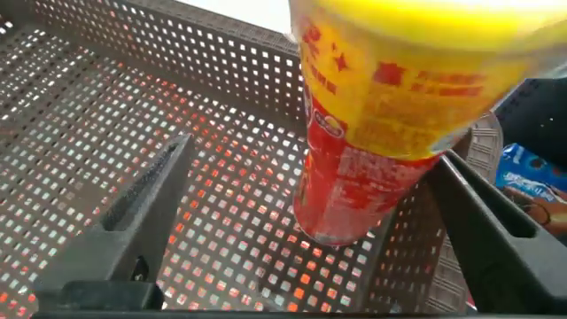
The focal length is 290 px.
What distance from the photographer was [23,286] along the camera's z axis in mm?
237

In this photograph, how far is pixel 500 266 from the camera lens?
0.079 meters

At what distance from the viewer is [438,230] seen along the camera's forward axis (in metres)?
0.169

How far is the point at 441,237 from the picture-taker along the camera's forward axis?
0.163 m

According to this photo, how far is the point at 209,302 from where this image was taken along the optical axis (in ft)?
0.763
